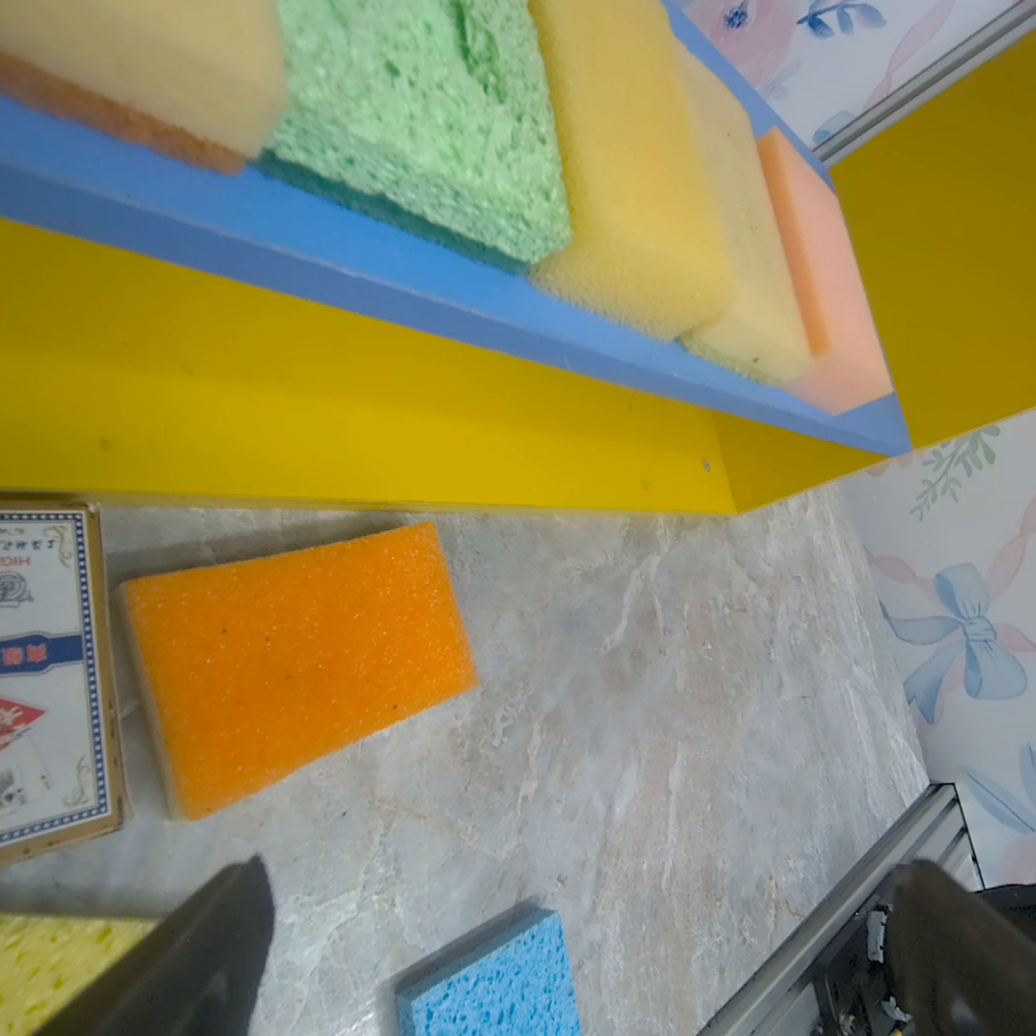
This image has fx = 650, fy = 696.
Which way, left or right, should the orange sponge at (302,647) be dragged across the image to reach the pale yellow sponge at (643,265)? Right.
With respect to the picture, does the orange sponge at (302,647) head down or up to reach the pale yellow sponge at (643,265)? Up.
Which horizontal direction in the frame leads the orange sponge at (302,647) to the dull yellow sponge at (753,337)? Right.
To drag the dull yellow sponge at (753,337) across to the orange sponge at (302,647), does it go up or down in the image? Down.
